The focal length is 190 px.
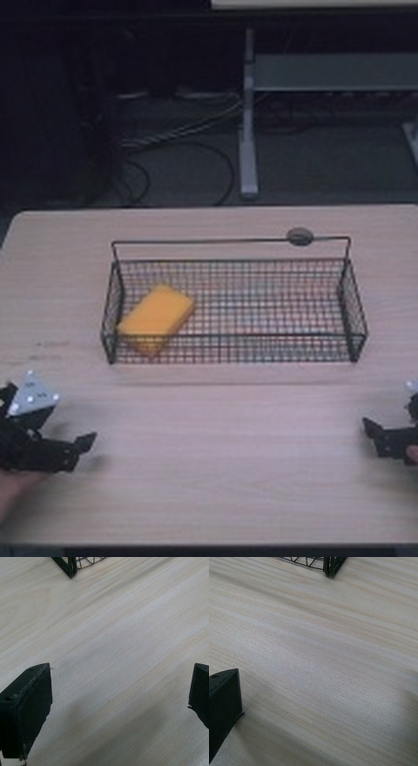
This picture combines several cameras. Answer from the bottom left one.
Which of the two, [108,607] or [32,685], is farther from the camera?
[108,607]

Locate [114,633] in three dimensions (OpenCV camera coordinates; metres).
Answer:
(0.008, -0.022, 0.146)

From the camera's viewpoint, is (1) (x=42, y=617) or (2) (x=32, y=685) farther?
(1) (x=42, y=617)

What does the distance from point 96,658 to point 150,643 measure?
0.138ft

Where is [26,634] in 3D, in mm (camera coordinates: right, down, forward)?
(-61, -21, 148)

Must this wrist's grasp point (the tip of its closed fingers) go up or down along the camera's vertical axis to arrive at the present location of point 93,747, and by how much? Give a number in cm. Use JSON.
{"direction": "down", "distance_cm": 4.5}

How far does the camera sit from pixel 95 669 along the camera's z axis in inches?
5.30

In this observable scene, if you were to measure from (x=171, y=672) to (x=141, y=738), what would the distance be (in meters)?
0.05

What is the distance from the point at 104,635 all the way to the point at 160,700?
0.06 meters

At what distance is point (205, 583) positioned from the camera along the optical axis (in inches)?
6.41

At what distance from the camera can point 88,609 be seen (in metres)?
0.15

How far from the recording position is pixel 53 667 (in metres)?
0.14

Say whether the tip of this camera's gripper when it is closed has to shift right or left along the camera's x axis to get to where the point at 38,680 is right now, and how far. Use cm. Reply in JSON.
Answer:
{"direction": "left", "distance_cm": 3.8}

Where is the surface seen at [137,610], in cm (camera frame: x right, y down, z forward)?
(2.6, -4.1, 15.4)

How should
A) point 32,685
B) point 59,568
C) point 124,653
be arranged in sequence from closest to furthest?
point 32,685 → point 124,653 → point 59,568

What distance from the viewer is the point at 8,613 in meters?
0.16

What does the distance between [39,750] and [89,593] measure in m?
0.12

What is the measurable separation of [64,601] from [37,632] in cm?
3.5

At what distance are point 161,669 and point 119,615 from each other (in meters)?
0.05

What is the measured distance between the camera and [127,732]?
118 millimetres

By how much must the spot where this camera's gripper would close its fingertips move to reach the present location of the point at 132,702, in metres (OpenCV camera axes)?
(0.009, 0.020, 0.012)

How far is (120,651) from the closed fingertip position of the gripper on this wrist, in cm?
3.0

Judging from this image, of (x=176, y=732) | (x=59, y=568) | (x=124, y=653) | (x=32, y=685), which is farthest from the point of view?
(x=59, y=568)

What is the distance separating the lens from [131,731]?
0.12 m

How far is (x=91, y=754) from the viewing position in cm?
11.4

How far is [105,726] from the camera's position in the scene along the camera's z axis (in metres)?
0.12
